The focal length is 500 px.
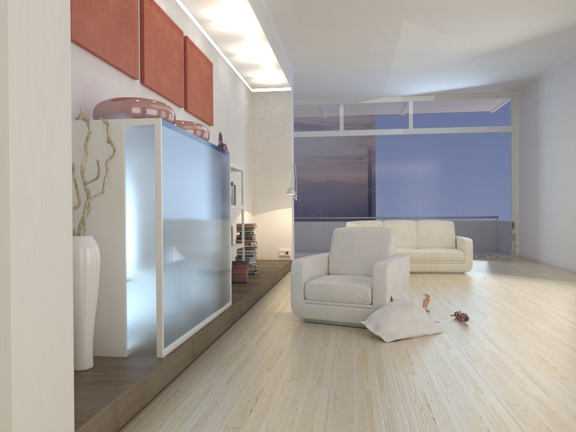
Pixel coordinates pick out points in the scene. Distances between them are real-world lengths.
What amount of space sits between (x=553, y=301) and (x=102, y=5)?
17.3 feet

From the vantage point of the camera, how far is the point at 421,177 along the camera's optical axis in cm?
1114

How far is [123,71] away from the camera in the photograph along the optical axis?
3.88 m

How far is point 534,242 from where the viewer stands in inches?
389

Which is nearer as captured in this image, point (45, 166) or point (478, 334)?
point (45, 166)

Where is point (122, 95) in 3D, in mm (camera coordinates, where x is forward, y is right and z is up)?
(3900, -1295, 939)

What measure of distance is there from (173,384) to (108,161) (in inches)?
52.9

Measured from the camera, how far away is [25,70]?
5.41ft

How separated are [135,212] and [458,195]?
30.8 feet

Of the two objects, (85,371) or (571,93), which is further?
(571,93)

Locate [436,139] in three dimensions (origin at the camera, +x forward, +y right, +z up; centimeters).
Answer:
(1109, 330, 169)

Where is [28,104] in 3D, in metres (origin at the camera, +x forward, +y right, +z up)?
(1.66, -0.86, 0.37)

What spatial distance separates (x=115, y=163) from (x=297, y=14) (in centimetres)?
439

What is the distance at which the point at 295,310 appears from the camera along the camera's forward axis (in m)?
4.59

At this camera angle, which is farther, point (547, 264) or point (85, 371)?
point (547, 264)

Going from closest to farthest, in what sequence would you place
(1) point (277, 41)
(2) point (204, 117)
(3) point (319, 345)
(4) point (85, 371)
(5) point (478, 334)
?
(4) point (85, 371) → (3) point (319, 345) → (5) point (478, 334) → (2) point (204, 117) → (1) point (277, 41)

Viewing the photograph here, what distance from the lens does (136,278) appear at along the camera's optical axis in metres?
2.92

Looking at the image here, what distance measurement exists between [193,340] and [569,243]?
726cm

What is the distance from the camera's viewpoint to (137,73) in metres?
4.09

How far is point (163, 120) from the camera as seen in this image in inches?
116

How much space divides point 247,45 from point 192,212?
3923mm

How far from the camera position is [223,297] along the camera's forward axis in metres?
4.26

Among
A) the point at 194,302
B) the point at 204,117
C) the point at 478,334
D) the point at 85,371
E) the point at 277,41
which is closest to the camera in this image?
the point at 85,371
